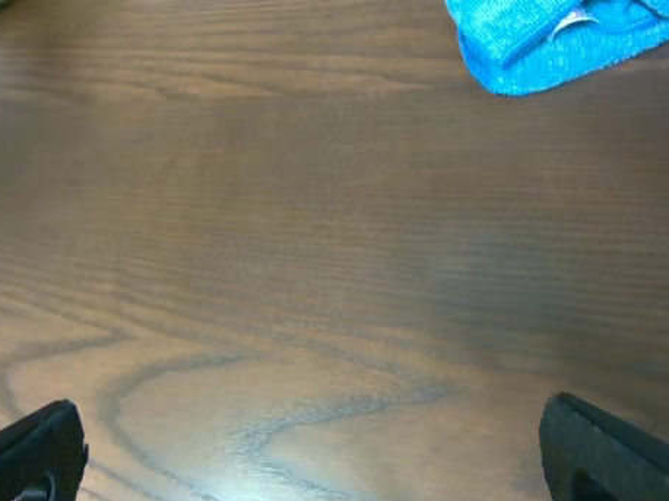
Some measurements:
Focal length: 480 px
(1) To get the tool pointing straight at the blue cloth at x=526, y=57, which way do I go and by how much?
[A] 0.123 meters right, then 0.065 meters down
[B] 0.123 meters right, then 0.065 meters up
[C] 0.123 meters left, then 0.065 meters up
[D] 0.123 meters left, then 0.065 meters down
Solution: B
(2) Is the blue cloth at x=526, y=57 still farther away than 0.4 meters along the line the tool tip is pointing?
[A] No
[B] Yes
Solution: A
